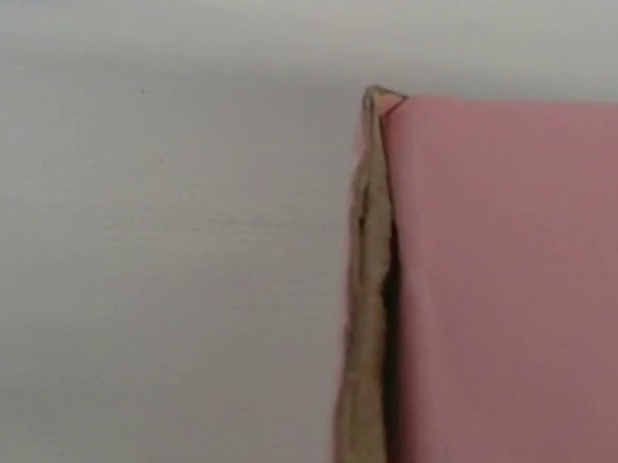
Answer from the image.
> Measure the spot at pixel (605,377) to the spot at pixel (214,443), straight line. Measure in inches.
Approximately 6.2 inches.
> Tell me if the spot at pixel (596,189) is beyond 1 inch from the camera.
yes
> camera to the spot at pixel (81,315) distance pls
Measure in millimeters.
I'd estimate 209 millimeters.
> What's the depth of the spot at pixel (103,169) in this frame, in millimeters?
Its depth is about 235 millimeters.
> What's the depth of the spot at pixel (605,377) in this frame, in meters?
Roughly 0.061 meters.
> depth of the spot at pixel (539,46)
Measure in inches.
13.0 inches, roughly.
